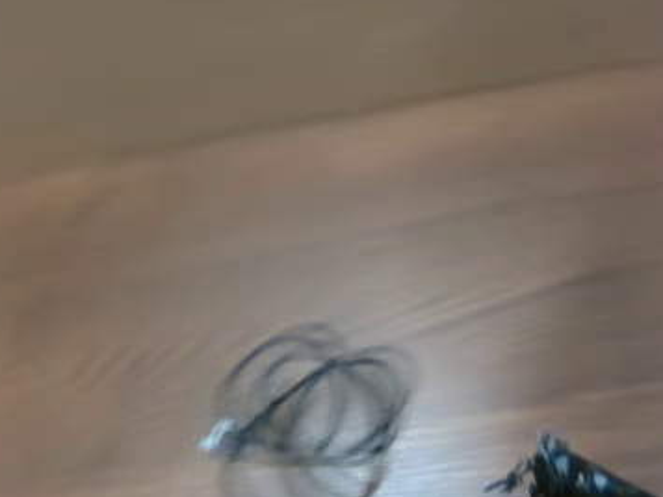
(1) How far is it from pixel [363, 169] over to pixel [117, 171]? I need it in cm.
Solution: 28.4
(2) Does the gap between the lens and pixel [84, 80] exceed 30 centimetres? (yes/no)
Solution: Yes.
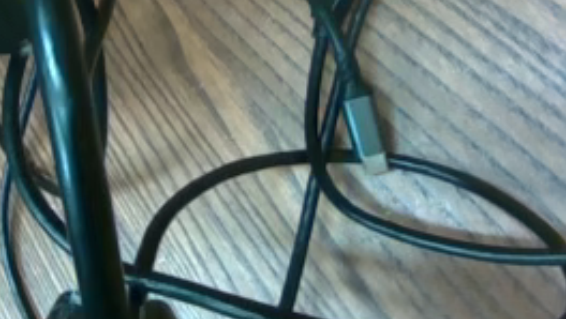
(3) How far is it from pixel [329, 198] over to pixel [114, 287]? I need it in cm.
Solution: 17.7
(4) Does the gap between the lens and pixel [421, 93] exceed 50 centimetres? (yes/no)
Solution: No.
